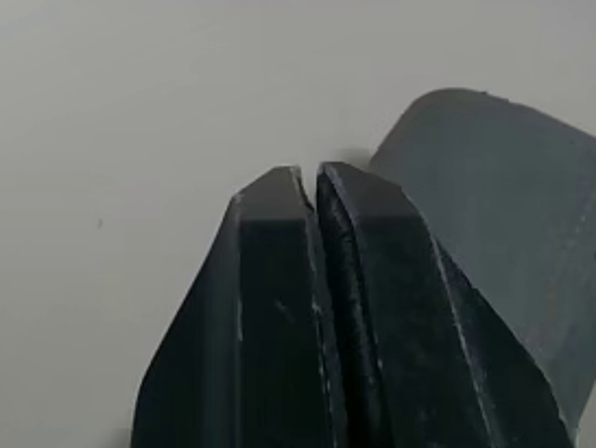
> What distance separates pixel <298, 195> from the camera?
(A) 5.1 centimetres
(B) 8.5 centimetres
B
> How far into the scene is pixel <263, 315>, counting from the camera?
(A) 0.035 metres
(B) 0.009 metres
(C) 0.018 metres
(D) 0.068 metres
D
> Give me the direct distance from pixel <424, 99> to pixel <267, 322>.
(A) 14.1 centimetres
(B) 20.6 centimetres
A
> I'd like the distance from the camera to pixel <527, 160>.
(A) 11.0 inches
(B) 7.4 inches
B
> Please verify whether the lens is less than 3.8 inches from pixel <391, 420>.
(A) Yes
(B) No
A
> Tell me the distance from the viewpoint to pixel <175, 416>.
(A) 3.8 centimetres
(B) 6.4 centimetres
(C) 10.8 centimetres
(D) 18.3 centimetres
B
